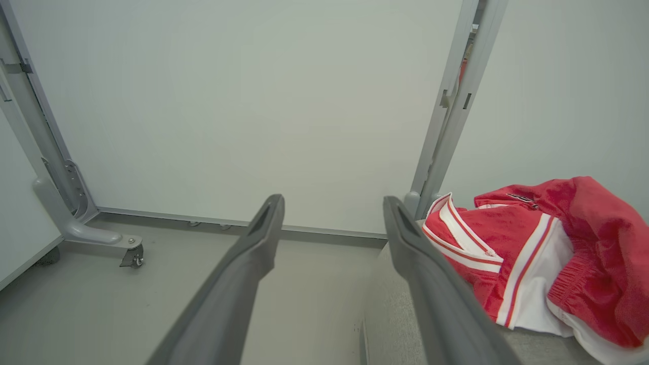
- What's the length of the vector from the clothing at [532, 253] to the point at [497, 295]? Give it in centimeters.
- That's roughly 6 cm.
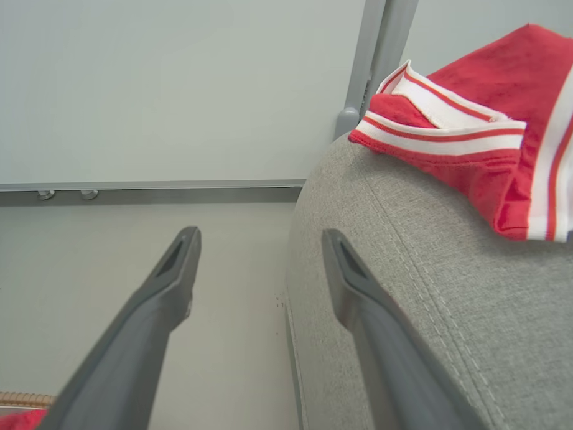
- What's the length of the vector from the large grey woven-fabric sofa at [475, 312] to the soft striped red garment at [475, 113]? Give it in centimeters.
- That's roughly 12 cm.
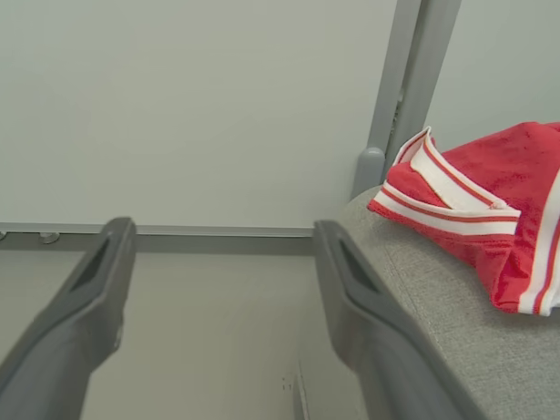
- What's the length of the vector from the point at [239, 393] to the striped garment at [537, 219]? Give it in centimeters.
- That's roughly 45 cm.
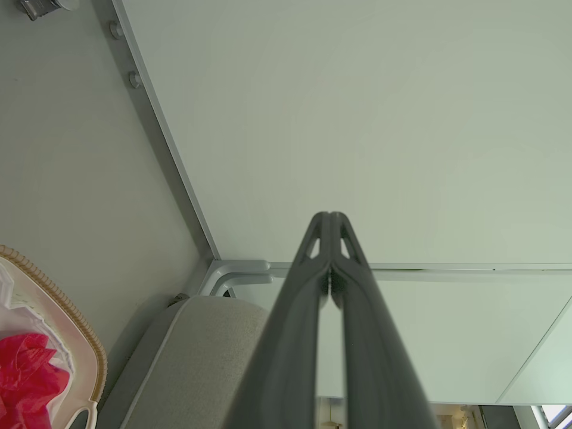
- What's the length of the vector from the point at [394, 213] to the point at [442, 205]? Give it in centimeters.
- That's roughly 12 cm.
